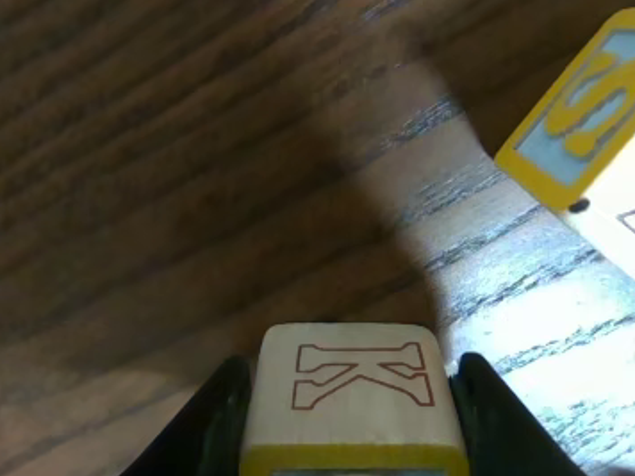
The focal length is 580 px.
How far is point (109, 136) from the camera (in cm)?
9.2
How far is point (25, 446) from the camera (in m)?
0.107
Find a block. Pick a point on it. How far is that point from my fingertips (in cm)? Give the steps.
Where the fingertips would meet: at (335, 390), depth ≈ 9.5 cm
Block: at (350, 437), depth ≈ 7.4 cm
Forward = object depth - fingertip depth = 7.4 - 9.5 = -2.1 cm
Right of the fingertips ≈ 0.2 cm
Down from the fingertips ≈ -0.2 cm
Total distance = sqrt(forward^2 + right^2 + down^2) = sqrt((-2.1)^2 + 0.2^2 + (-0.2)^2) = 2.1 cm
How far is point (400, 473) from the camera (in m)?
0.073
